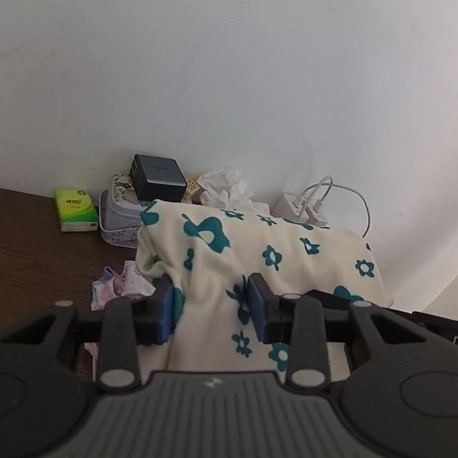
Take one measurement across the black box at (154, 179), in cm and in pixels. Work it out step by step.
Physical span: about 7.2 cm
Opposite edges: (129, 177), (186, 182)
Span in pixels = sqrt((186 - 129)^2 + (182 - 177)^2) = 57 px
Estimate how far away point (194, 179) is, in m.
0.447
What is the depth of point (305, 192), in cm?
46.9
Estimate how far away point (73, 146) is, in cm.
37.6
